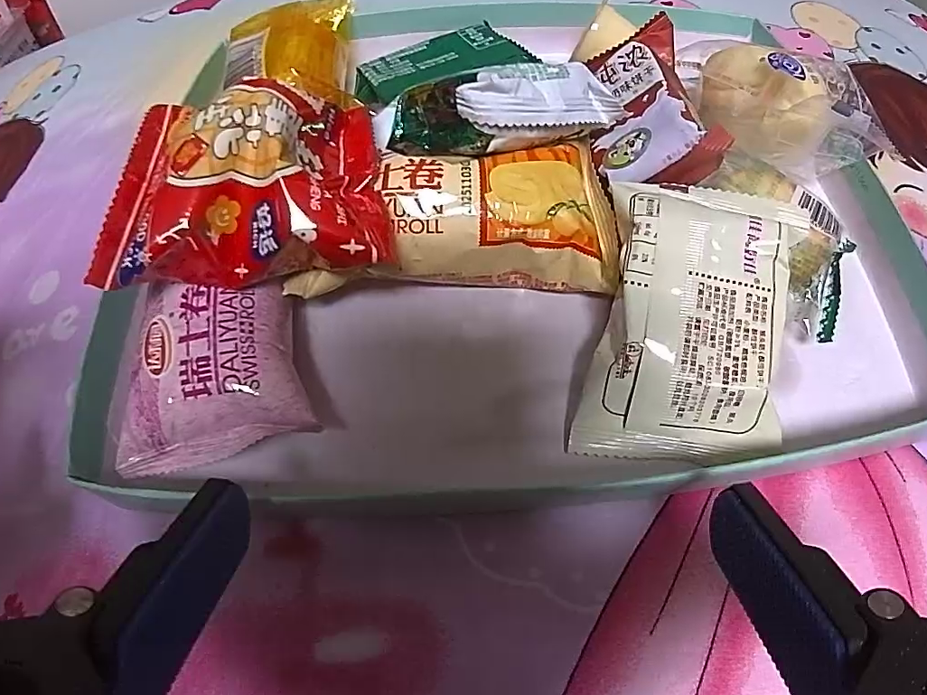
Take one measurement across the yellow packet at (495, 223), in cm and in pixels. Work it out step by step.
True size ~ 4.2 cm
Edge pixels: (491, 284), (500, 154)
Size in the image = sqrt((500 - 491)**2 + (284 - 154)**2) = 130 px
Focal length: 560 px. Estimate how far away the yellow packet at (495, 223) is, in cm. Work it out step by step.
Depth = focal length * true size / size in the image = 560 * 4.2 / 130 = 18.1 cm
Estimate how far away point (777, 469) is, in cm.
13.7
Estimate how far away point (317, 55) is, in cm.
20.8
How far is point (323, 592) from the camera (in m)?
0.14
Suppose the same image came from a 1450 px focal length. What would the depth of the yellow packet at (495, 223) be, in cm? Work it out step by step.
Depth = focal length * true size / size in the image = 1450 * 4.2 / 130 = 46.8 cm
